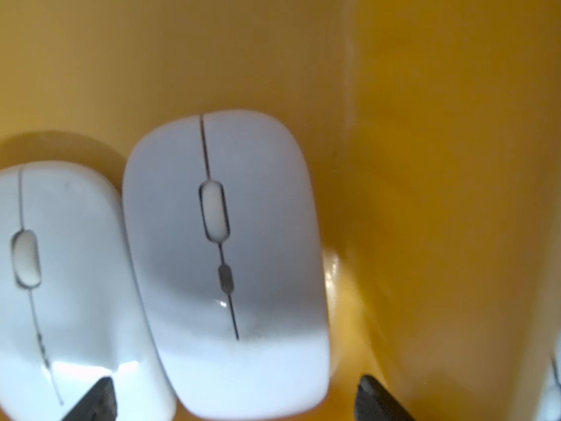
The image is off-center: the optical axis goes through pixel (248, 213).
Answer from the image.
What is the camera-relative position of the mouse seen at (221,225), in cm, with the axes x right, y down, z forward? -0.5, 0.5, 9.1
